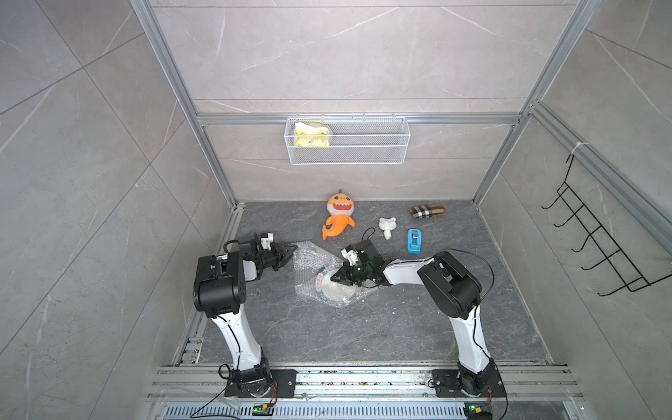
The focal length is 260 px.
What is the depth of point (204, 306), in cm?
52.9
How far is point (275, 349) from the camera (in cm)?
81.7
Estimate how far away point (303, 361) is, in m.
0.79
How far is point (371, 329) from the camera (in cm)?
85.5
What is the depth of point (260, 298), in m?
0.93
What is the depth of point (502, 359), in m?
0.80
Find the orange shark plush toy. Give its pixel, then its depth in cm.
(340, 205), 110.1 cm
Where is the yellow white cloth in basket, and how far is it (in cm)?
(308, 134), 88.8 cm
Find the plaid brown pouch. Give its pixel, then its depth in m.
(426, 210), 1.143 m
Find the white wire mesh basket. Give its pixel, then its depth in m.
(309, 141), 0.882 m
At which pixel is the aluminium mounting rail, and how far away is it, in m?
(166, 383), 0.766 m
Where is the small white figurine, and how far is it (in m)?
(387, 225), 1.093 m
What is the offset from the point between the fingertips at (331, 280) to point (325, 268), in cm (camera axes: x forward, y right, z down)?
0.8, -2.3, -4.3
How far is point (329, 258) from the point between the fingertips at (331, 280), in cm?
8.2
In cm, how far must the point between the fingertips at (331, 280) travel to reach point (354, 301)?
11.7
